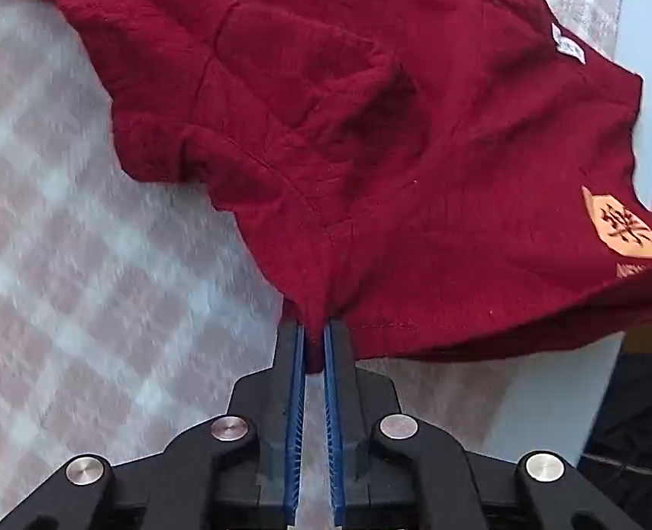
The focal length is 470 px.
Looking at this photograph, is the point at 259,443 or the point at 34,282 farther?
the point at 34,282

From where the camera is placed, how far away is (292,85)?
0.184 m

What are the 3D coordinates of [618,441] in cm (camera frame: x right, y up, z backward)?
(25.7, -16.3, -34.0)

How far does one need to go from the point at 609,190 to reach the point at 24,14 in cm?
31.3

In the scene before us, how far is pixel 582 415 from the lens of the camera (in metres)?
0.232

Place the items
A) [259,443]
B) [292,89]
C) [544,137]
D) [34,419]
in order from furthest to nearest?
[544,137], [292,89], [34,419], [259,443]

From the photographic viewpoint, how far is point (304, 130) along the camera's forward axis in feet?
0.593

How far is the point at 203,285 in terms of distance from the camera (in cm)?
17.5

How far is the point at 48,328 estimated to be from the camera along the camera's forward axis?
0.155m

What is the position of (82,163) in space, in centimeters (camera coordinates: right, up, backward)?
(-9.5, 3.8, -16.4)

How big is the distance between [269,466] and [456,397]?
0.149 meters

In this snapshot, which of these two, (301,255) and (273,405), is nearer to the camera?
(273,405)

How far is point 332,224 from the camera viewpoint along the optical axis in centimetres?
17.2

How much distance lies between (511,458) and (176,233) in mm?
192

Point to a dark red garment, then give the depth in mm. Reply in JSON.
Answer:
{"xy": [338, 75], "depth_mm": 188}

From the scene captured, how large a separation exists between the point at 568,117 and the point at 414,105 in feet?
0.343

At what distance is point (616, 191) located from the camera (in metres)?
0.231

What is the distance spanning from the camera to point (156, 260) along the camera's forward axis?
17.0 cm
